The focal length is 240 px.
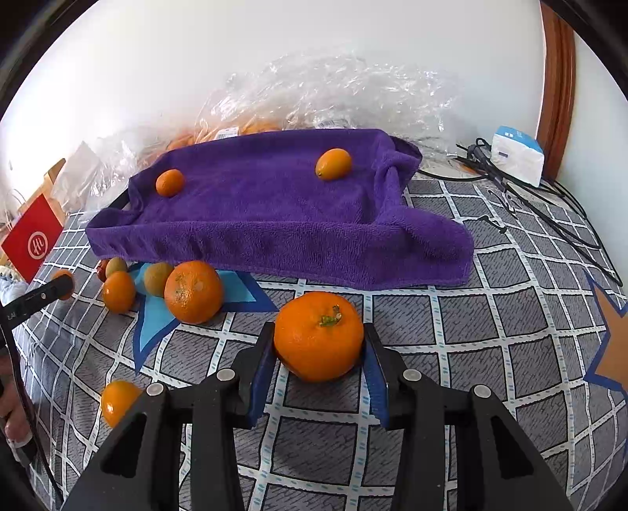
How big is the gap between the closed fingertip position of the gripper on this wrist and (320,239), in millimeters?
53

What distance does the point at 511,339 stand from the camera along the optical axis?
107 mm

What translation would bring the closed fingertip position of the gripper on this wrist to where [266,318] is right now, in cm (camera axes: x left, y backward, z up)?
(3.3, -1.2, 0.6)

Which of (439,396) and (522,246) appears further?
(522,246)

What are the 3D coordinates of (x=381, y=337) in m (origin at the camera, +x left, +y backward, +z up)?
(-0.034, -0.126, -0.038)

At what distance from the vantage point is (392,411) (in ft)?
0.20

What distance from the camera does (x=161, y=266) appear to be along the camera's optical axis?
15.0cm

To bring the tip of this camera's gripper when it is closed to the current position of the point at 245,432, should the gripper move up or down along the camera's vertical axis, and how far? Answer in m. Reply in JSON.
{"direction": "down", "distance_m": 0.045}

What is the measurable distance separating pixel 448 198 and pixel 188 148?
361 mm

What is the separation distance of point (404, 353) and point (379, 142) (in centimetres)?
22.8

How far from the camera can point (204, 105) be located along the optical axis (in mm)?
337

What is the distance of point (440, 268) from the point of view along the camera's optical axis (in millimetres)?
140

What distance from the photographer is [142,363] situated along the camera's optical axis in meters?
0.12

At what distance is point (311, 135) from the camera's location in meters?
0.28

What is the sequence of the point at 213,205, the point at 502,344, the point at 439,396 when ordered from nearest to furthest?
1. the point at 439,396
2. the point at 502,344
3. the point at 213,205

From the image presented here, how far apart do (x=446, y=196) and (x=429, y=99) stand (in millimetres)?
196

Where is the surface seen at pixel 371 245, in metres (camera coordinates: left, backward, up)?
(-0.029, -0.134, 0.012)

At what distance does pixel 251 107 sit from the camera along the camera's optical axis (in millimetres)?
346

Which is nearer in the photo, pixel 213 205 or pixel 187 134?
pixel 213 205

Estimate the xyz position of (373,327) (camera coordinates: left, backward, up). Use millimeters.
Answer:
(-25, -109, -28)

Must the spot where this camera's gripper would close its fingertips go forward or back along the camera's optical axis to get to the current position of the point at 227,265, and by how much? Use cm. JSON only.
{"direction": "forward", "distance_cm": 3.4}

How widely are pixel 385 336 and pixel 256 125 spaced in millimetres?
370

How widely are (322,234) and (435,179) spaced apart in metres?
0.19

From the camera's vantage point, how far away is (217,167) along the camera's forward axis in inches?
11.63

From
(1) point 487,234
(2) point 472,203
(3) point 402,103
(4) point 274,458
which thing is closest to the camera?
(4) point 274,458

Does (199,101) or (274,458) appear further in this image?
(199,101)

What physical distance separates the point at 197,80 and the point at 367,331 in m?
0.56
